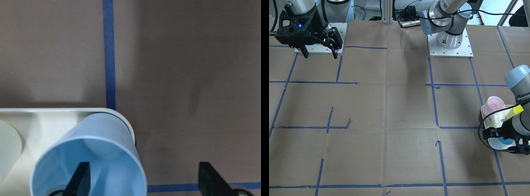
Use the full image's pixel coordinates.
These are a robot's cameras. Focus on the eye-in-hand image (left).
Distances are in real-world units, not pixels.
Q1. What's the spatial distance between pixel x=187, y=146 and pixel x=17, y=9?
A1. 22.1cm

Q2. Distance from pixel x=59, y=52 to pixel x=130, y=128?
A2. 10.4cm

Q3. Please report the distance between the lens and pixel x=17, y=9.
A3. 17.5cm

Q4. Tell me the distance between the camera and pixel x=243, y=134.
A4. 21.3cm

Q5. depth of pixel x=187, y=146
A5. 21.4cm

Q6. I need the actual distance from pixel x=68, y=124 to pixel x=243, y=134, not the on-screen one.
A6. 19.4cm

